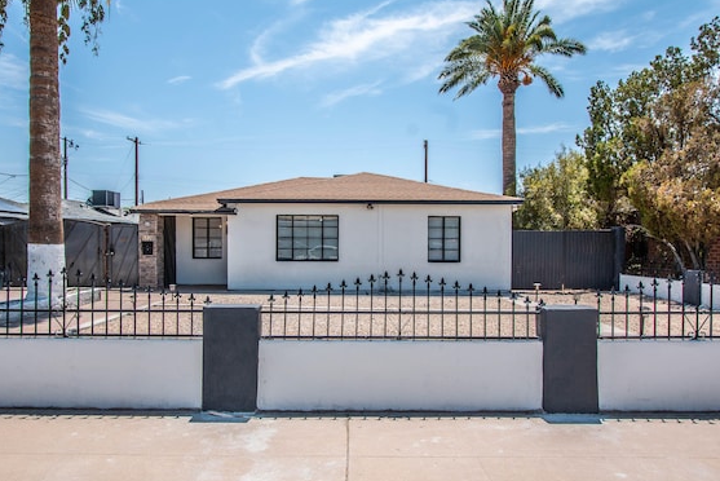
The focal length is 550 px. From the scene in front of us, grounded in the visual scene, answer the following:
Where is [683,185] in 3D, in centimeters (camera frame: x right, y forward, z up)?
(824, 1431, 140)

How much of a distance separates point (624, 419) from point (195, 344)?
15.3 ft

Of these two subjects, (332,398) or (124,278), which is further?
(124,278)

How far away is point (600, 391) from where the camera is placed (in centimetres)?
605

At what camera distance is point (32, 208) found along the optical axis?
34.7 feet

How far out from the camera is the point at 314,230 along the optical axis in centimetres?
1574

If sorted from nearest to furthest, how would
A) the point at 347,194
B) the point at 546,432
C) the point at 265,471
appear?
1. the point at 265,471
2. the point at 546,432
3. the point at 347,194

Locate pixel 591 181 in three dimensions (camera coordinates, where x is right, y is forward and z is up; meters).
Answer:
(8.04, 19.42, 2.04)

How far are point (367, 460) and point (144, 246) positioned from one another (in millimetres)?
13315

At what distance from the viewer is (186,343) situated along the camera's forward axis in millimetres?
5958

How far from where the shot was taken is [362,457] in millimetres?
4840

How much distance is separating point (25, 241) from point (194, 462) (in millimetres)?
15676

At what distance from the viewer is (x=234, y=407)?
19.4 feet

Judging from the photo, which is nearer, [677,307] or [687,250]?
[677,307]

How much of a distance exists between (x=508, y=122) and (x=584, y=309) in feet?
59.1

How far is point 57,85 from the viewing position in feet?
35.9

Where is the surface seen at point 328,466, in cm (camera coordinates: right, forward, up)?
(-26, 465, -191)

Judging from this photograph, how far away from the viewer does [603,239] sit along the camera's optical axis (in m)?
17.6

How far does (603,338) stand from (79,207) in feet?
81.1

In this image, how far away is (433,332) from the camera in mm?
8874

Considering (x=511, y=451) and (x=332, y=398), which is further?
(x=332, y=398)

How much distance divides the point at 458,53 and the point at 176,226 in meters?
13.4

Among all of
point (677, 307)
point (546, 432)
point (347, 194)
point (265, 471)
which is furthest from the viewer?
point (347, 194)
